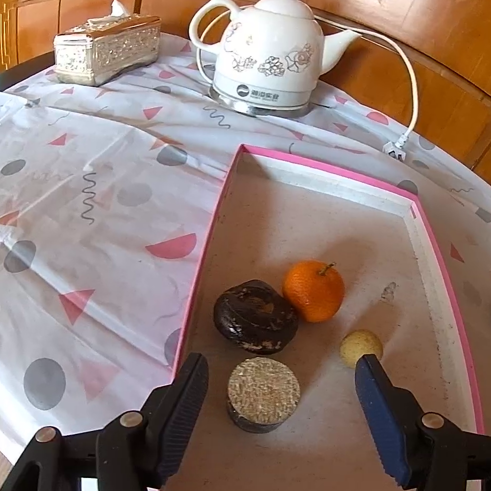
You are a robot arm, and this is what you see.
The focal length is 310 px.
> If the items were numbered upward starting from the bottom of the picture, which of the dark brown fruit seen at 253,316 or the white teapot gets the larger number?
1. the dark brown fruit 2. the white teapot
2
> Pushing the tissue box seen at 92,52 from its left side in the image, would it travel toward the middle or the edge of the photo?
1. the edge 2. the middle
2
